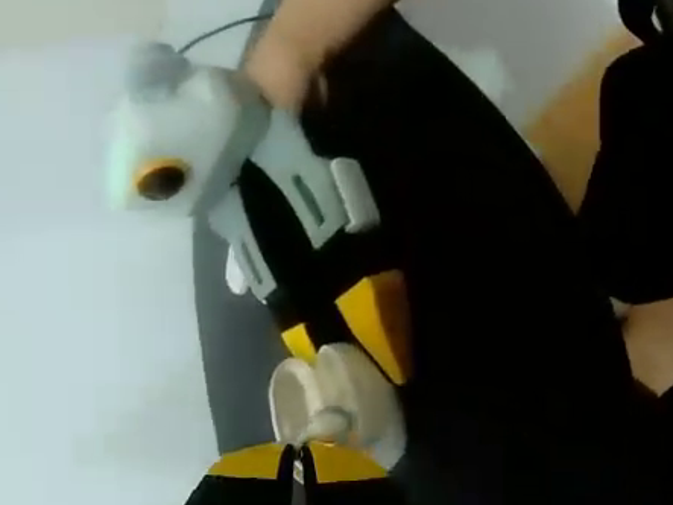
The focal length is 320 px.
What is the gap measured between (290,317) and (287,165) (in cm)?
8.2

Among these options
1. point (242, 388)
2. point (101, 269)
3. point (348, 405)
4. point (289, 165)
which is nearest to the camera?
point (348, 405)

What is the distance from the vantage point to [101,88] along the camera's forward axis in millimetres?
422

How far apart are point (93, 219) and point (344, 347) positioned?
82.3 centimetres

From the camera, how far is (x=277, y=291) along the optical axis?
0.562ft

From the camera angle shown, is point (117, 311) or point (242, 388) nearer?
point (242, 388)

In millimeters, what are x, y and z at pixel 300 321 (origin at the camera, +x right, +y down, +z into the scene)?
(-20, 38, 172)

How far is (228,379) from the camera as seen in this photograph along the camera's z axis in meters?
0.432

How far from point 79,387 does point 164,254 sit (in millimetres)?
390

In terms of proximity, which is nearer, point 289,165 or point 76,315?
point 289,165

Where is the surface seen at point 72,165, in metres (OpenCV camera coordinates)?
(-0.565, -0.220, 0.513)

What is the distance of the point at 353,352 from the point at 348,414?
31 mm

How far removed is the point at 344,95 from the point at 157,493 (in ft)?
2.383

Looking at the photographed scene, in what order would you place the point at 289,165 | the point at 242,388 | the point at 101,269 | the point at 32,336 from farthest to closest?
the point at 101,269, the point at 32,336, the point at 242,388, the point at 289,165

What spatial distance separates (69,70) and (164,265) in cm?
52.2

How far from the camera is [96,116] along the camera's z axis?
46.2 centimetres

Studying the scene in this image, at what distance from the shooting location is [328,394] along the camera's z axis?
14.1 centimetres

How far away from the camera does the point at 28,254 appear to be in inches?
20.05

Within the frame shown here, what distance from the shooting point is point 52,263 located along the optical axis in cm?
54.1

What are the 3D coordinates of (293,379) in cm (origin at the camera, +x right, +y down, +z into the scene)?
(-2.2, 6.7, 15.9)

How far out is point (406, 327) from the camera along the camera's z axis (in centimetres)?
14.0

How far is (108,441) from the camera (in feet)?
1.447
